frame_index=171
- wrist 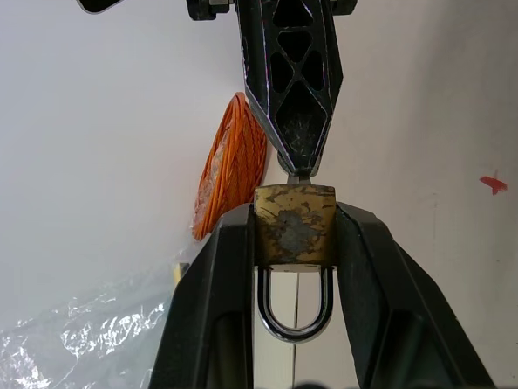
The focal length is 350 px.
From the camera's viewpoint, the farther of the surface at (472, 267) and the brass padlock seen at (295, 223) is the surface at (472, 267).
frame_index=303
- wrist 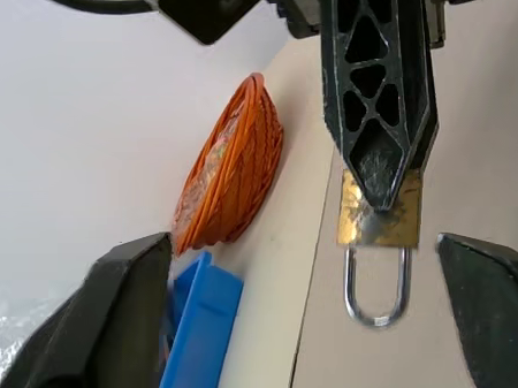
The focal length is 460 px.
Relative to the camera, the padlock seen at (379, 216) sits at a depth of 11.9 cm.
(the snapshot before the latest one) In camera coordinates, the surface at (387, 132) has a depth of 25.2 cm.
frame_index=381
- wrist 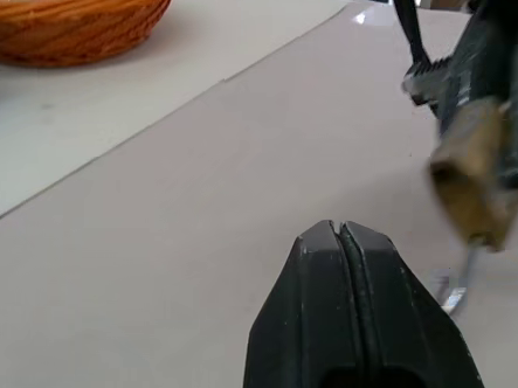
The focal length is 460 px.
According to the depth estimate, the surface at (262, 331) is 6.7 cm from the camera.
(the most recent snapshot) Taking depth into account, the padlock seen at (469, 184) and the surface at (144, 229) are 23.1 cm apart.
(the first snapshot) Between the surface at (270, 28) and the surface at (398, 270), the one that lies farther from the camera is the surface at (270, 28).
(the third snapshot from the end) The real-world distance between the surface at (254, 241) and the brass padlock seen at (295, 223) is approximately 1.2 cm.
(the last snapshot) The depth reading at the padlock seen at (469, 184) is 7.7 cm.
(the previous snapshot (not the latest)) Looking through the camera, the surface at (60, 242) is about 65.8 cm away.
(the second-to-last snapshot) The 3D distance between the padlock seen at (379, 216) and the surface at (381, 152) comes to 1.7 cm.
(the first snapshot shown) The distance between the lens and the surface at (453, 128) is 19.2 cm.
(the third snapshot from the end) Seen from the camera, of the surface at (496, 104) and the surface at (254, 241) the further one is the surface at (496, 104).
